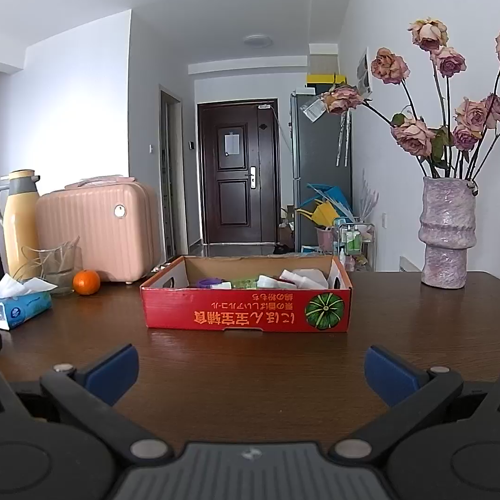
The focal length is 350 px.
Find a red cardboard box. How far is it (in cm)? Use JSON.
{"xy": [172, 304], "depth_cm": 53.3}
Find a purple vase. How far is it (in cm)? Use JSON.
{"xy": [447, 220], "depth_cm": 64.3}
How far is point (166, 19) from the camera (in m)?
2.824
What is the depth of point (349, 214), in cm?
249.6
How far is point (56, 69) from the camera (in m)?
2.676
